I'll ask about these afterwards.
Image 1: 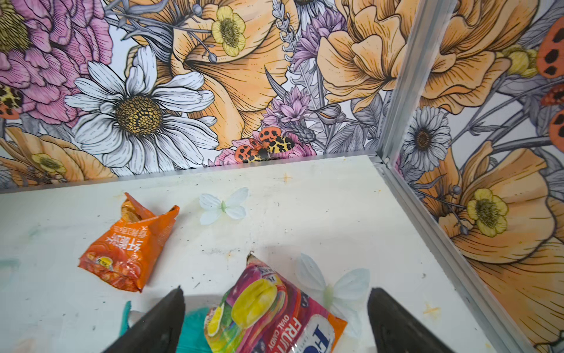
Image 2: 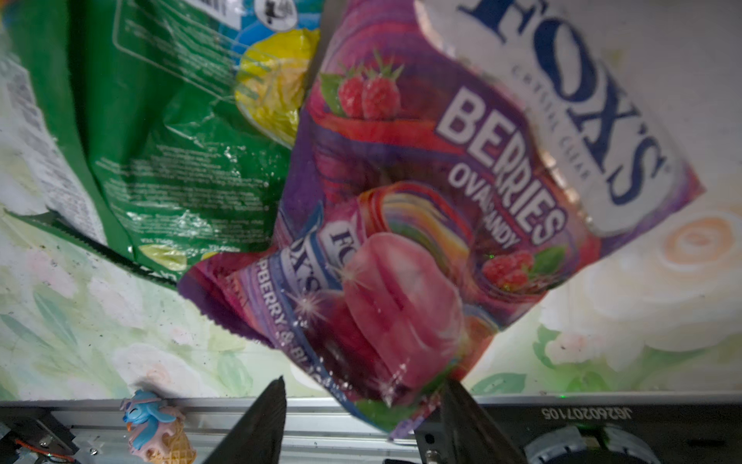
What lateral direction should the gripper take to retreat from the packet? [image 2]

Left

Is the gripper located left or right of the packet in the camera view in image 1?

Right

